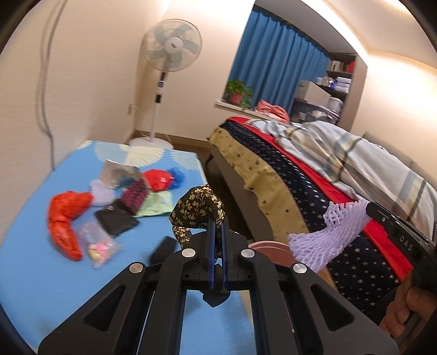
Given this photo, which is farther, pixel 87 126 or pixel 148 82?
pixel 148 82

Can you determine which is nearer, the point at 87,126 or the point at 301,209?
the point at 301,209

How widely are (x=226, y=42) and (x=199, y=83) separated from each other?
0.51m

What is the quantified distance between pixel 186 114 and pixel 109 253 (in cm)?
149.4

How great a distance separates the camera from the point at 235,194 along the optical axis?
0.84 metres

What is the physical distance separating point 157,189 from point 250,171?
444 millimetres

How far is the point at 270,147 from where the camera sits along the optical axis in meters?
0.65

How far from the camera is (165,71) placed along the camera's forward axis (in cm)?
105.8

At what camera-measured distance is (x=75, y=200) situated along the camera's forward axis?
23.0cm

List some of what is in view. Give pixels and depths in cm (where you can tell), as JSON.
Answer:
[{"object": "clear packet", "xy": [100, 245]}, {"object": "green packet", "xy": [155, 207], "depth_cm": 34.3}, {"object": "red bag", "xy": [65, 221]}, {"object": "black wrapper", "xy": [116, 223], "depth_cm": 27.2}, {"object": "blue table", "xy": [32, 262]}, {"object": "dark floral cloth scrap", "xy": [197, 207], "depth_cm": 13.5}]

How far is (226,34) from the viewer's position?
3.799ft

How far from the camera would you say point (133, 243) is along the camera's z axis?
25.6 cm

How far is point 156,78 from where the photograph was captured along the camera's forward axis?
1250 mm

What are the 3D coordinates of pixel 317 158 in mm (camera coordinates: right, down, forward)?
(361, -72, 537)

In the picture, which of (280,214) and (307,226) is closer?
(307,226)

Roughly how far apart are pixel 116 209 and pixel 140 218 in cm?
5.2

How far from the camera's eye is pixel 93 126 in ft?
1.79

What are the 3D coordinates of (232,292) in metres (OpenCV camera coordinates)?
(0.022, 0.180, 0.221)
